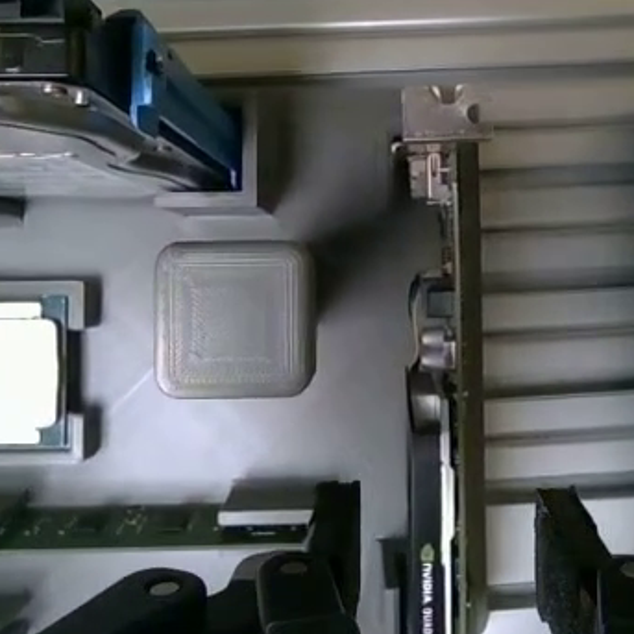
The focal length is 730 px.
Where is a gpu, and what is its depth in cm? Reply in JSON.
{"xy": [448, 370], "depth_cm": 20.1}
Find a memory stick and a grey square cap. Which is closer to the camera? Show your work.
Memory stick: pixel (95, 522), depth: about 25.3 cm
Grey square cap: pixel (237, 318), depth: about 13.2 cm
Compare the depths: 13.2 < 25.3
Closer to the camera: grey square cap
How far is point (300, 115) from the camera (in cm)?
27.6
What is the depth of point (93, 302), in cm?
26.8
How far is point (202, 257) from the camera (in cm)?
13.3
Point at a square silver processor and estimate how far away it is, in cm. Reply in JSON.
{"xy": [4, 370], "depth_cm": 25.2}
